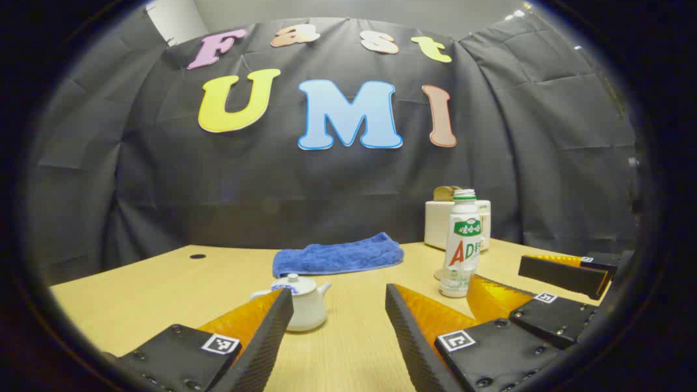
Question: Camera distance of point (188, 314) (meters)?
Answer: 0.217 metres

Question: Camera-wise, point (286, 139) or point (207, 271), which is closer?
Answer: point (207, 271)

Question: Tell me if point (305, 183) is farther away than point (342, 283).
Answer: yes

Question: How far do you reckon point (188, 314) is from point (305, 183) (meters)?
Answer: 0.560 metres

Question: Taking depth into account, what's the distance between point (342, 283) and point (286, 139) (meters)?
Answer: 0.540 metres

